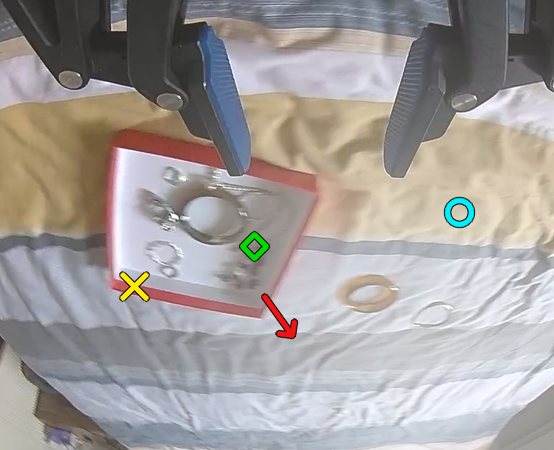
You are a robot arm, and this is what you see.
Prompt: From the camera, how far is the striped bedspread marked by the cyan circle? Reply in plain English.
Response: 370 millimetres or so.

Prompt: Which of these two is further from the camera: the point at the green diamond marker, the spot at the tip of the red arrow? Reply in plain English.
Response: My answer is the spot at the tip of the red arrow.

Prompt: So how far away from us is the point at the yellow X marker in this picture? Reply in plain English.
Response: I'd estimate 414 millimetres.

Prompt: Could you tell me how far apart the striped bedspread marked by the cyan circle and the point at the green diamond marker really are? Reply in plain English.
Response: That's roughly 247 millimetres.

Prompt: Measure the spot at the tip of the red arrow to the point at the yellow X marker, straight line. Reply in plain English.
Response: Around 260 millimetres.

